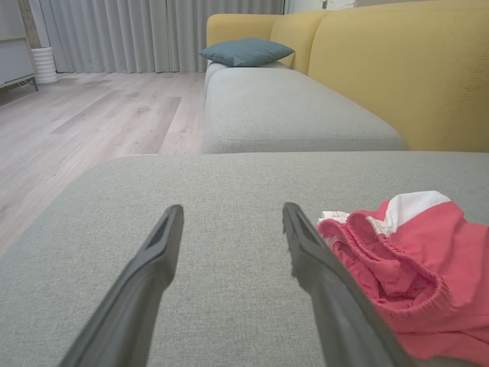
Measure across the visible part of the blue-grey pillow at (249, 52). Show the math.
Real size ~ 63.9 cm
Edge pixels: (199, 52), (292, 52)
Size in the image = 292 - 199 = 93 px
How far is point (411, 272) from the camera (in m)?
0.208
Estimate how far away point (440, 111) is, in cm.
63.8
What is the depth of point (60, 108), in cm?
199.9
